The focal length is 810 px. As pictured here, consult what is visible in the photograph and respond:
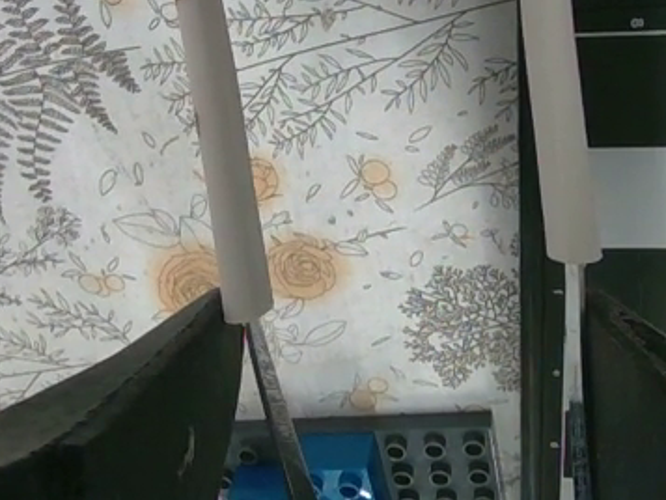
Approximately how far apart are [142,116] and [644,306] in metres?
0.184

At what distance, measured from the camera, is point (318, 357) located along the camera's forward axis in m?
0.331

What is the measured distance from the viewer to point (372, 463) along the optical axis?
1.076 ft

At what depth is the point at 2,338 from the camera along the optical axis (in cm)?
36.0

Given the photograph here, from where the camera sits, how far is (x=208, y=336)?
0.122m

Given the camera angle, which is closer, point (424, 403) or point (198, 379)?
point (198, 379)

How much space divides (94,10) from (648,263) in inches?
7.84

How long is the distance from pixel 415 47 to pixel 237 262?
14.0 centimetres

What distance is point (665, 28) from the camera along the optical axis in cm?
21.4

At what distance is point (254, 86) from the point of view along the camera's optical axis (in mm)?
272

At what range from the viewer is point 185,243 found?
12.31 inches

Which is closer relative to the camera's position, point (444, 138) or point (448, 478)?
point (444, 138)

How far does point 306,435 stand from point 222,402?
218 mm

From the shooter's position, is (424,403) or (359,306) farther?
(424,403)

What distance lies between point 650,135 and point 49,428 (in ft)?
0.647

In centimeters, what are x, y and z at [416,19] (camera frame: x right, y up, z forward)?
(2.6, 7.2, 24.8)

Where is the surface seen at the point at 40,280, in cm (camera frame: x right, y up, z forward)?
(-11.7, -1.2, 33.7)

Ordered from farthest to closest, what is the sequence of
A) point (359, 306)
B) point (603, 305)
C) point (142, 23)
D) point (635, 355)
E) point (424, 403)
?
point (424, 403) → point (359, 306) → point (142, 23) → point (603, 305) → point (635, 355)

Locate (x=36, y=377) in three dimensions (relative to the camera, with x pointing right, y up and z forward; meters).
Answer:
(-0.128, -0.055, 0.368)

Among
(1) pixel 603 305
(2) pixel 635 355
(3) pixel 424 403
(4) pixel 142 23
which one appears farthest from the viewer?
(3) pixel 424 403

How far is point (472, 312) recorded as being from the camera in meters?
0.304

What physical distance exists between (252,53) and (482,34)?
7.5 centimetres

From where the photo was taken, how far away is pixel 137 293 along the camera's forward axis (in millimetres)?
331
